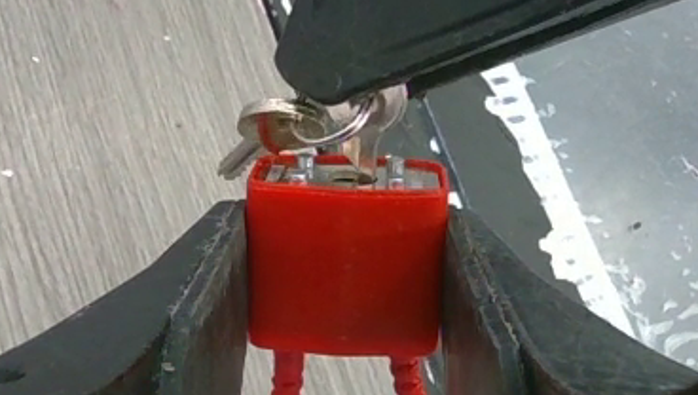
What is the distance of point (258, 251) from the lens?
0.135m

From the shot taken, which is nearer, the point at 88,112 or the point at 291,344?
the point at 291,344

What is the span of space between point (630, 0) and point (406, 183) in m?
0.045

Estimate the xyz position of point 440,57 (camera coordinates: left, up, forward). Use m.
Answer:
(-0.014, 0.021, 0.121)

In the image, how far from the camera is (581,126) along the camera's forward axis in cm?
44.2

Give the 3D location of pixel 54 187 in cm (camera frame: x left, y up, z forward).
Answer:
(11.2, 0.4, 31.4)

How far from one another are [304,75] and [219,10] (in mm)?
252

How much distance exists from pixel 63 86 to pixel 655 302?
11.95 inches

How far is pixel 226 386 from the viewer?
0.388 feet

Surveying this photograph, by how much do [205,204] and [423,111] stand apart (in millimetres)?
122

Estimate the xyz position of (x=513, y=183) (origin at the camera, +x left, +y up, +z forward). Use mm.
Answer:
(-82, 8, 408)

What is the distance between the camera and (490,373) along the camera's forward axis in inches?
3.44

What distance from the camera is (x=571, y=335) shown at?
0.089 meters

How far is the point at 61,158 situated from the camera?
0.318m

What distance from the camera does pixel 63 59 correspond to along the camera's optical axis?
1.087 ft

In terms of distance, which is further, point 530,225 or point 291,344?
point 530,225

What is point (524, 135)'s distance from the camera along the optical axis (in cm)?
42.2

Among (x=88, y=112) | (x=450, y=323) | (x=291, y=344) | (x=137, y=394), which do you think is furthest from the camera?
(x=88, y=112)

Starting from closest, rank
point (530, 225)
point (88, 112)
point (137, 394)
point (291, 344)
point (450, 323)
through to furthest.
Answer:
point (137, 394), point (450, 323), point (291, 344), point (88, 112), point (530, 225)

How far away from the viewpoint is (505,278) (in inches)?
4.22

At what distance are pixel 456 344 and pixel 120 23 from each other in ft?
0.910

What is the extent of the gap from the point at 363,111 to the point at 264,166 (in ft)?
0.063

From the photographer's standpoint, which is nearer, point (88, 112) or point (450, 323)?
point (450, 323)
